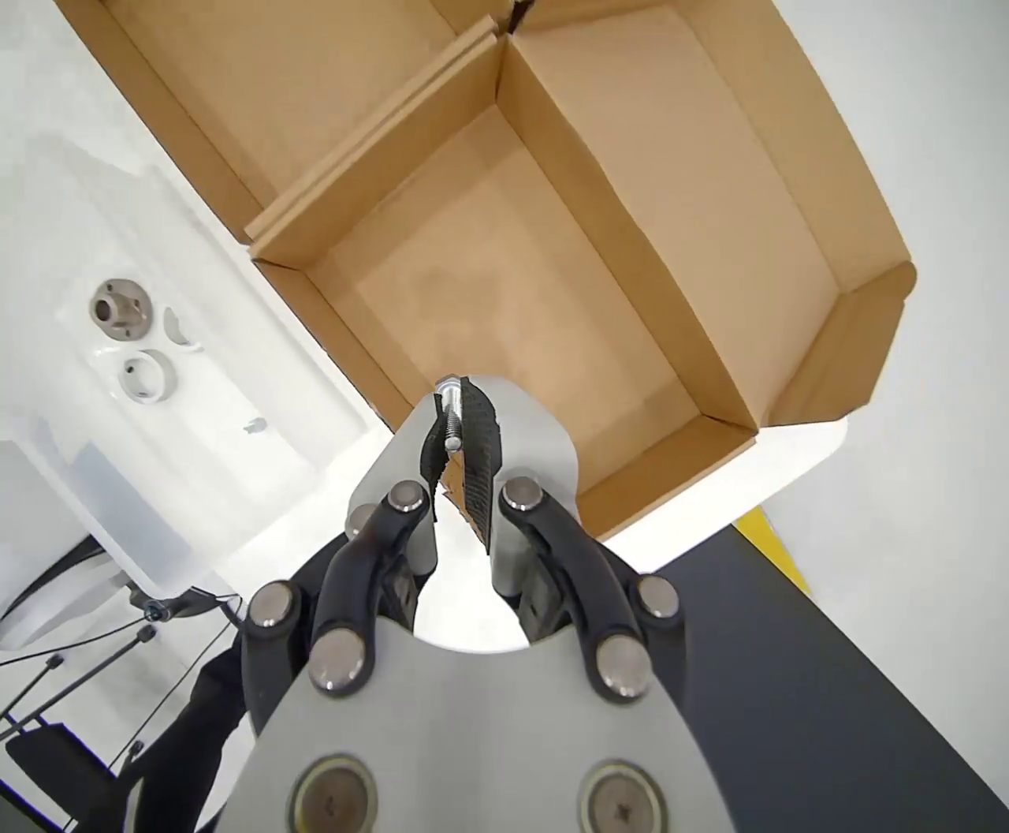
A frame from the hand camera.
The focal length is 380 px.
Before I pick it up, is the hub wider than 8.4 centimetres?
A. Yes
B. No
-> B. No
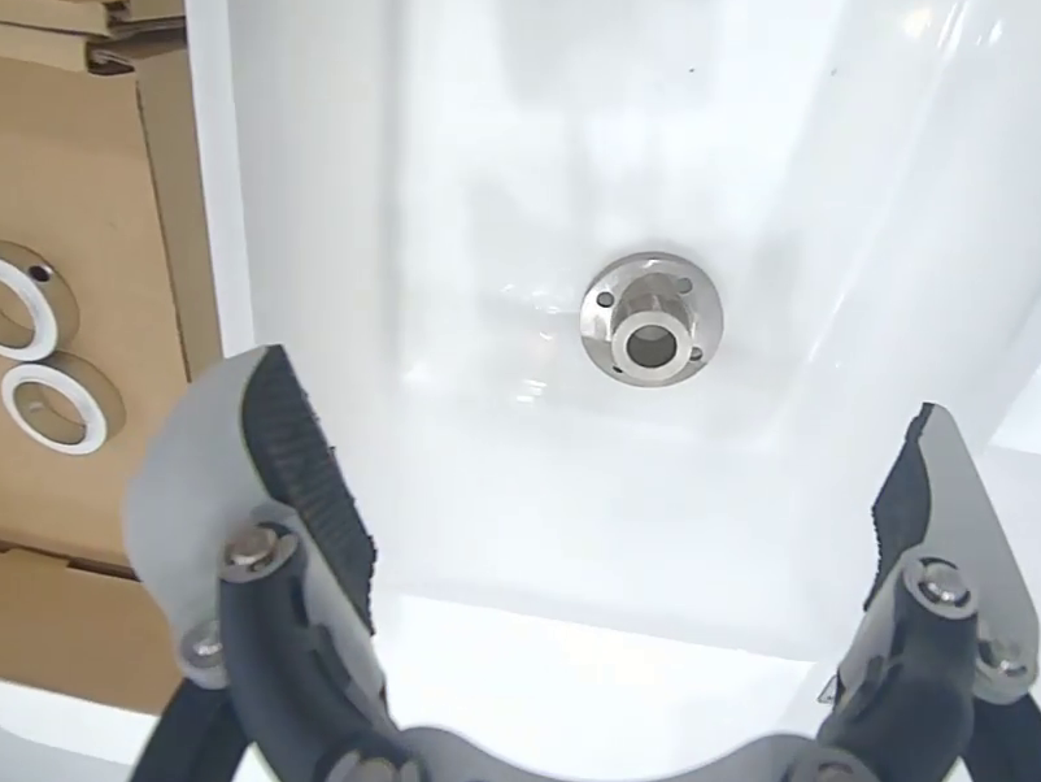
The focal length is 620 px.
Before I pick it up, is the flanged metal hub wider than 3 centimetres?
A. Yes
B. No
-> A. Yes
